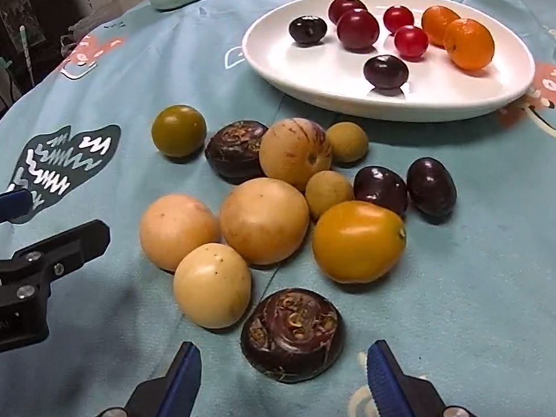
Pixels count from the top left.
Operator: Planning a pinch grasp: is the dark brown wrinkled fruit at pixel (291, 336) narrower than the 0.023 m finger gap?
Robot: no
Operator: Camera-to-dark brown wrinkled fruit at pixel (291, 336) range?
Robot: approx. 0.140 m
